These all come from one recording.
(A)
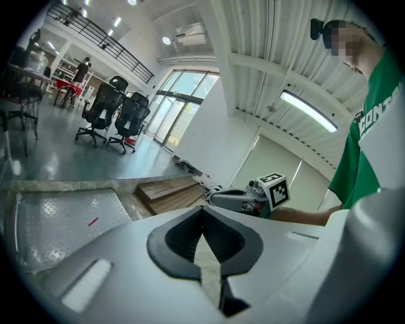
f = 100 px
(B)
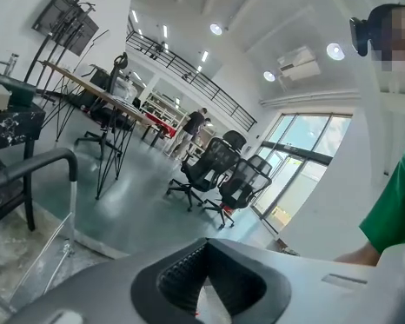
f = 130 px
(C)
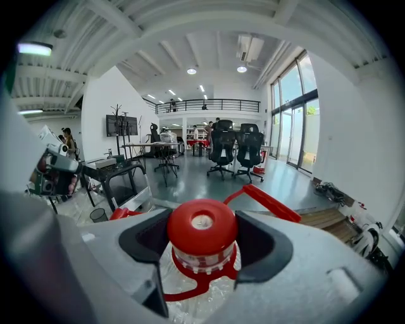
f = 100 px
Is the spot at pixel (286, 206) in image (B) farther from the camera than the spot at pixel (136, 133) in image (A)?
yes
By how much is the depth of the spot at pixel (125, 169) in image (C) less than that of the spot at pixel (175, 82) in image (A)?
354 centimetres
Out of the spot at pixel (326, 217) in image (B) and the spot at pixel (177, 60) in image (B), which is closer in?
the spot at pixel (326, 217) in image (B)
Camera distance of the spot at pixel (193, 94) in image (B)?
around 574 centimetres
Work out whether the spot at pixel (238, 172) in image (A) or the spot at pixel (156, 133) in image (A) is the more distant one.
the spot at pixel (156, 133) in image (A)
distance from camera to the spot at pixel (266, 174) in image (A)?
around 268 centimetres
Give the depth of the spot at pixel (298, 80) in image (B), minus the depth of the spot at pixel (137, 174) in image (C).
235 centimetres
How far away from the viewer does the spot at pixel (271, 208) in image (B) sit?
around 367 centimetres
